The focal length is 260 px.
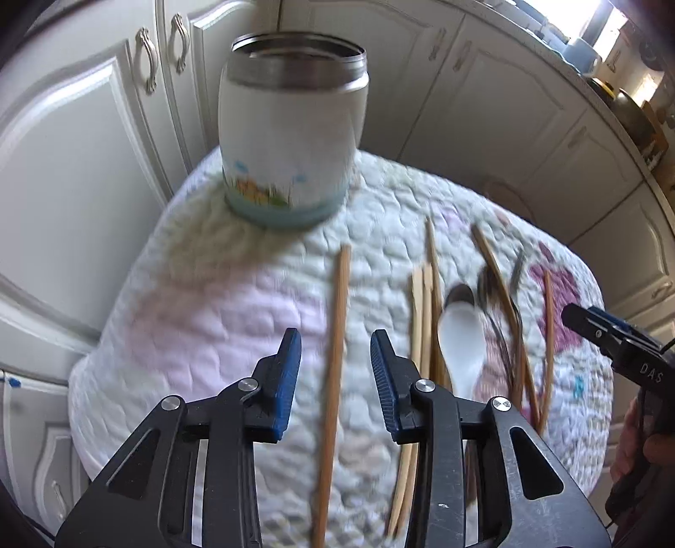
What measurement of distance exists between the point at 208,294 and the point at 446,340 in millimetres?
167

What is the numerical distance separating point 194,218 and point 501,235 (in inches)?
11.72

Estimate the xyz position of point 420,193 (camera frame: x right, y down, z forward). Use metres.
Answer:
(0.084, -0.080, 0.235)

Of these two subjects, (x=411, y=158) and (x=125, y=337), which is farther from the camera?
(x=411, y=158)

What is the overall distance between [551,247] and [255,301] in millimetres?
348

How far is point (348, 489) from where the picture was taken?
122 millimetres

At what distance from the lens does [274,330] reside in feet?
0.525

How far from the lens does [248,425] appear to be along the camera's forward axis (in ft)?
0.212

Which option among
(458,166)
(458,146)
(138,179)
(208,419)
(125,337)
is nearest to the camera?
(208,419)

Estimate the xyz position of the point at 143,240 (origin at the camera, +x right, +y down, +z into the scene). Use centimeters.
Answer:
(-32.4, -6.0, 35.4)

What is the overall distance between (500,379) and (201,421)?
0.213 metres

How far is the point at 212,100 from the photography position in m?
0.399

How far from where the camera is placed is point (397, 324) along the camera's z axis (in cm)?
17.7

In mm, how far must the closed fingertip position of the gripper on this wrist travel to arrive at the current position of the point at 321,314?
42

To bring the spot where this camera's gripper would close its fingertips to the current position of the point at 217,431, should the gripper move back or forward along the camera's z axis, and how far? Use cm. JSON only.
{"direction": "back", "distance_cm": 7.4}

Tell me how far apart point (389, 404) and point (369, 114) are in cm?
82.0

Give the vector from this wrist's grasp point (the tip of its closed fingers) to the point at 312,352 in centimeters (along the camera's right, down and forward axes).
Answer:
(-1.3, 1.4, 2.8)

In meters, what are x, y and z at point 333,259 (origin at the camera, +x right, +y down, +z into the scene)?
(0.000, -0.012, 0.191)

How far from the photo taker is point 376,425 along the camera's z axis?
5.69 inches

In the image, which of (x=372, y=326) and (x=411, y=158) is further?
(x=411, y=158)

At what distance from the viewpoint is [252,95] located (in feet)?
0.335

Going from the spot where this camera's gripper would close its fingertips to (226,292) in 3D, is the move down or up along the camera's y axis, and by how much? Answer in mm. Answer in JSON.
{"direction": "up", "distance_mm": 24}

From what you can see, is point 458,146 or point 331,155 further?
point 458,146

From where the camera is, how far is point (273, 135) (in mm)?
122

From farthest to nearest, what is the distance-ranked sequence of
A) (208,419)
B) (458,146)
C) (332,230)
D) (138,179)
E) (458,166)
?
(458,166) → (458,146) → (138,179) → (332,230) → (208,419)

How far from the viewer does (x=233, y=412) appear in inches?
2.57
